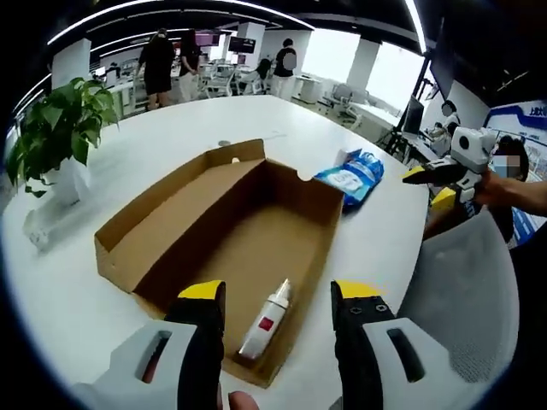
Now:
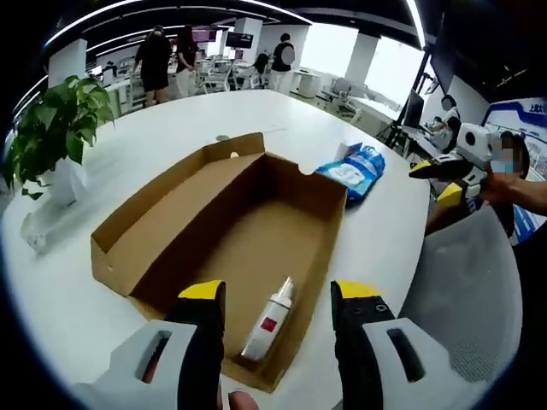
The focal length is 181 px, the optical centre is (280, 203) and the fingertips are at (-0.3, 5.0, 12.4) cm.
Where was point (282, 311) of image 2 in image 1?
[279, 311]
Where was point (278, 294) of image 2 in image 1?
[276, 295]
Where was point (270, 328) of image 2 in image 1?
[267, 327]
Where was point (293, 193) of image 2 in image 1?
[292, 198]
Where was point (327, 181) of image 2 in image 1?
[325, 187]
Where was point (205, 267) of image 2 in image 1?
[205, 268]
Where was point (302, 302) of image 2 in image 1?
[298, 303]
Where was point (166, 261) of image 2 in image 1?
[167, 262]
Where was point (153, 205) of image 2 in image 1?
[155, 208]
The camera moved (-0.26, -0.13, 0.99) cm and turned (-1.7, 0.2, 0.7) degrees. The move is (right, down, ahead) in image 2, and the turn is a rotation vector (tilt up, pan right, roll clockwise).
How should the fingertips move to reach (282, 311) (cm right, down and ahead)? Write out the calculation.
In image 1: (279, 311)
Lens distortion: too large to triangulate
Depth ≈ 18.5 cm
Right of the camera ≈ 0.2 cm
Down from the camera ≈ 12.6 cm
From the fingertips = (right, down, depth) − fingertips = (0.2, 12.6, 18.5) − (-0.3, 5.0, 12.4) = (0.5, 7.6, 6.1) cm
Would the fingertips close on that exact spot? no
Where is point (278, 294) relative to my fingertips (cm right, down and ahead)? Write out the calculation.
In image 1: (276, 295)
Lens distortion: small
Corrected for the turn = (276, 295) rotated by (1.7, -0.2, -0.7) degrees = (277, 288)
Disparity in y = 288 − 294 = -6 px, too small to triangulate
Depth ≈ 20.2 cm
Right of the camera ≈ -0.2 cm
Down from the camera ≈ 11.1 cm
From the fingertips = (right, down, depth) − fingertips = (-0.2, 11.1, 20.2) − (-0.3, 5.0, 12.4) = (0.1, 6.1, 7.8) cm
Would the fingertips close on that exact spot? no
